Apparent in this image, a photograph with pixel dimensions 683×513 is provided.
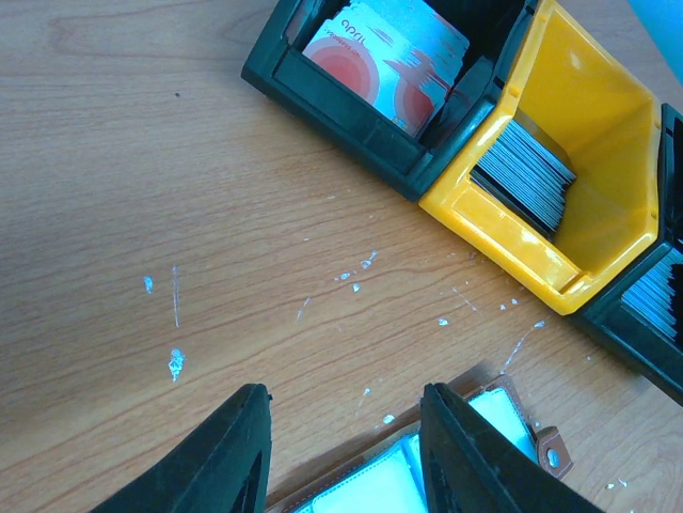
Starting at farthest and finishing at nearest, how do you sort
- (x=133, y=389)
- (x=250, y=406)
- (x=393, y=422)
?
(x=393, y=422) → (x=133, y=389) → (x=250, y=406)

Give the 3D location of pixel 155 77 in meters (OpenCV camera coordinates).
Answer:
(-0.101, -0.100, 0.229)

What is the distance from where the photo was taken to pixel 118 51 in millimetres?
226

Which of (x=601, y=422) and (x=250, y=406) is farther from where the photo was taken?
(x=601, y=422)

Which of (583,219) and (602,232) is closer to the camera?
(602,232)

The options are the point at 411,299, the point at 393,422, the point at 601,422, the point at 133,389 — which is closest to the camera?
the point at 133,389

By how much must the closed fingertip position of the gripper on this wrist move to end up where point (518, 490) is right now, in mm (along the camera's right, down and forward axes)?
(22, -5, -42)

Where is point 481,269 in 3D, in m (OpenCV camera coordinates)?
(0.096, 0.008, 0.280)

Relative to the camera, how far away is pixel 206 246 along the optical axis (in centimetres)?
20.8

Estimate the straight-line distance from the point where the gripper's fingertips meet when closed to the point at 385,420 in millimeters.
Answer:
132

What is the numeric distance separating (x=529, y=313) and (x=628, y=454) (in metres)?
0.113

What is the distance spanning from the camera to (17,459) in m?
0.151

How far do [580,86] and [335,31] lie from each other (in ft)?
0.629

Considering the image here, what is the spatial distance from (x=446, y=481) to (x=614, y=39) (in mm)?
614

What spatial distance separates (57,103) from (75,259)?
82 mm

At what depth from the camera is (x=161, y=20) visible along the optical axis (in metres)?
0.244

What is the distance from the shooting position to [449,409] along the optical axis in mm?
78

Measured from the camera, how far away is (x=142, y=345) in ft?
0.594

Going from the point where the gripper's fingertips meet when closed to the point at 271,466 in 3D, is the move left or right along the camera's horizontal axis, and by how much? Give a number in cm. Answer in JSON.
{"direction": "left", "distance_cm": 3.1}

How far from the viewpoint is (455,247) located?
27.7cm

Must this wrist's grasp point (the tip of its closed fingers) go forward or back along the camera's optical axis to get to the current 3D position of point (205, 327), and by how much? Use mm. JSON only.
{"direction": "forward", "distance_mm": 100}

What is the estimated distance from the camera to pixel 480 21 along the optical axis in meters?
0.311

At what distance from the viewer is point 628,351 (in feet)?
0.867

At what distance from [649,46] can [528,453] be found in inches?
23.11

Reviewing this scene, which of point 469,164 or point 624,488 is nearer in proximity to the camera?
point 469,164

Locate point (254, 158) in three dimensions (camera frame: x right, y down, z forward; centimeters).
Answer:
(-4.7, -5.6, 23.7)

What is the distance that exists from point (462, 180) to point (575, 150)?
0.582ft
